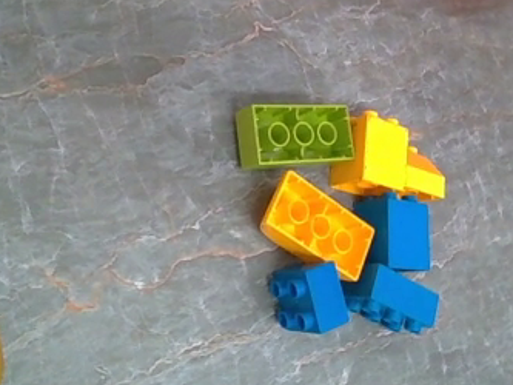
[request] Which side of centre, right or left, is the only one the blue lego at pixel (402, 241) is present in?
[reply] right
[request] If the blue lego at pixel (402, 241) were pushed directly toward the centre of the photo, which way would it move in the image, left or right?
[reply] left
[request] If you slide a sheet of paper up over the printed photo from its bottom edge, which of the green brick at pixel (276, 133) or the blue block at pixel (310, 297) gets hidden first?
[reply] the blue block
